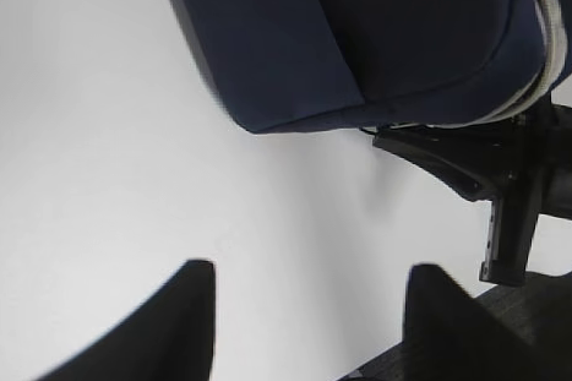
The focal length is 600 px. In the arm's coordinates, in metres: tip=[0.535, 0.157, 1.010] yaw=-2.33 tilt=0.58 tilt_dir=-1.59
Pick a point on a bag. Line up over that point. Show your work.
Bag: pixel (343, 11)
Going straight down, the gripper lands at: (122, 229)
Error right in the picture ≈ 0.058 m
Error up in the picture ≈ 0.093 m
Picture right, in the arm's axes = (cos(yaw), sin(yaw)) = (cos(-2.33), sin(-2.33)) = (-0.688, -0.725)
Picture up, in the arm's axes = (-sin(yaw), cos(yaw)) = (0.725, -0.688)
Move = error right × picture right + error up × picture up = 0.058 × (-0.688, -0.725) + 0.093 × (0.725, -0.688) = (0.028, -0.106) m
New position = tip + move = (0.535, 0.157) + (0.028, -0.106) = (0.563, 0.051) m
Distance to move = √(0.028² + (-0.106)²) = 0.110 m
Already lined up (within 0.02 m)? 0.110 ≥ 0.02, so no
